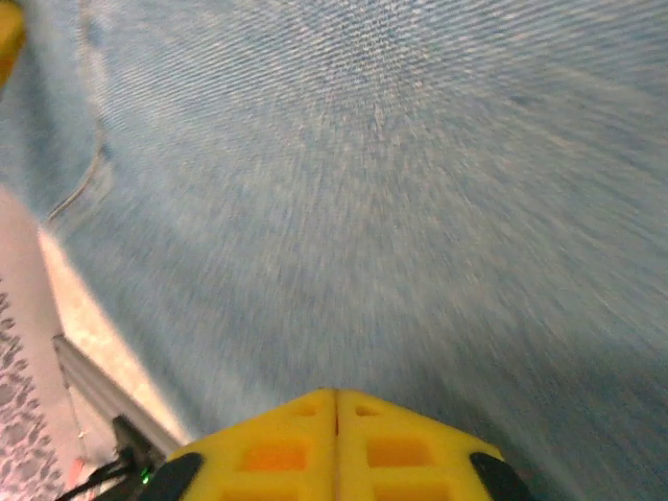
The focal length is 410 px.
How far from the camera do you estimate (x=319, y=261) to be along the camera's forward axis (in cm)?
15.1

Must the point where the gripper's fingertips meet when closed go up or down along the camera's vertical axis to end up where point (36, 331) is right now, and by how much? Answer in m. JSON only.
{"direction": "down", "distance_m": 0.064}

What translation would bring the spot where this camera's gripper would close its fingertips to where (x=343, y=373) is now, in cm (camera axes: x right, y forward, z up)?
(0.3, 6.3, -1.0)

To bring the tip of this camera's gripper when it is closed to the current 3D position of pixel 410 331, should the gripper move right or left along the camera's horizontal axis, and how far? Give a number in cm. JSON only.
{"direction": "right", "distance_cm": 2.4}

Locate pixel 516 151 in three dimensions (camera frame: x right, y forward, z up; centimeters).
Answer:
(4.3, 9.7, 2.4)

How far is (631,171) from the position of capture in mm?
83

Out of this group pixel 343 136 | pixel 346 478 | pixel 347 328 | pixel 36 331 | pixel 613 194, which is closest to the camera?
pixel 346 478

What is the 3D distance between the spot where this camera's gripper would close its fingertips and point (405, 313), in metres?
0.047

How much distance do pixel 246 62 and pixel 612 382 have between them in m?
0.150

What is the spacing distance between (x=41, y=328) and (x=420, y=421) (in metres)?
0.614

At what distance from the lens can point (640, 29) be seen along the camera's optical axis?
7.7 centimetres

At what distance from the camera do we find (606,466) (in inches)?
3.92

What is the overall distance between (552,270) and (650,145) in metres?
0.033

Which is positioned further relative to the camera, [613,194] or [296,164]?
[296,164]

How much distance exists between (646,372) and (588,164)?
0.156 ft

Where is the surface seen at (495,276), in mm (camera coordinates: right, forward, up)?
(43, 108, -6)

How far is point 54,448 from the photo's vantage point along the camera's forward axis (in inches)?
22.38

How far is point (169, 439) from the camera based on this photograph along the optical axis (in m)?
0.321

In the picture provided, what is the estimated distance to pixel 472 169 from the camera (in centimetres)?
10.5

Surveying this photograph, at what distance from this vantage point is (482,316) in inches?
4.46

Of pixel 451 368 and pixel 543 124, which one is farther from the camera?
pixel 451 368

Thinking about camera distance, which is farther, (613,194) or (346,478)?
(613,194)

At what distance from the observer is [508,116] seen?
9.6 centimetres

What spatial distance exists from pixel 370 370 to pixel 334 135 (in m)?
0.082

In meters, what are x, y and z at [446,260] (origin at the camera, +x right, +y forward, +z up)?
(0.032, 0.117, -0.002)

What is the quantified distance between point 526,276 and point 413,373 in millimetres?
51

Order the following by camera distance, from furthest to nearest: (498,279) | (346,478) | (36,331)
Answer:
(36,331) > (498,279) > (346,478)
